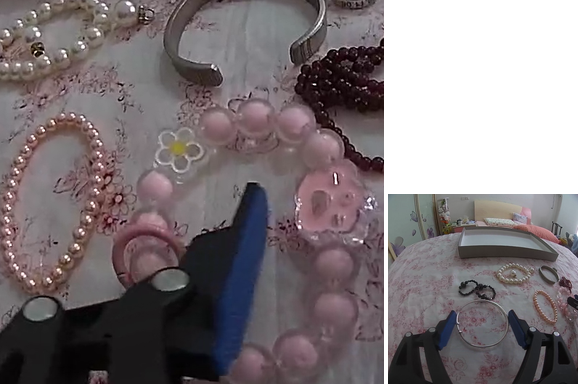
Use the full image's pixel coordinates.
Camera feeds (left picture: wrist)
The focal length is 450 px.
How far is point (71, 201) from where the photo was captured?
0.163 metres

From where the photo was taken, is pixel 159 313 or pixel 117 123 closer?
pixel 159 313

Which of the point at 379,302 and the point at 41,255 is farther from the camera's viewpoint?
the point at 41,255

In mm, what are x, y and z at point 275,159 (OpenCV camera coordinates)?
(27, -11, 142)

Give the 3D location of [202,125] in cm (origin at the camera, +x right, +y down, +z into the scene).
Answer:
(0.4, -2.2, 15.0)

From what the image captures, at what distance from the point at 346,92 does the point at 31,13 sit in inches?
7.11

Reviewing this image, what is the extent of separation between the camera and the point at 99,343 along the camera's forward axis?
0.263 feet

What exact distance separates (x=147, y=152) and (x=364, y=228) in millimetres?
80

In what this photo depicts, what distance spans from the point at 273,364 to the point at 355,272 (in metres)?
0.034

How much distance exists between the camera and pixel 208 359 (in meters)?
0.074

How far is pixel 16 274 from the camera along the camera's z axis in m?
0.150

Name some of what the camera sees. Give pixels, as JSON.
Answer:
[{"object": "pink bubble-bead bracelet", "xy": [292, 212]}]

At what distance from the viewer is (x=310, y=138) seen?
0.432 ft

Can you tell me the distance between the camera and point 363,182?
130mm

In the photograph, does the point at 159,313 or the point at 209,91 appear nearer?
the point at 159,313

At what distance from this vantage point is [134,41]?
195mm

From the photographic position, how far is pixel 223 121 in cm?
14.8
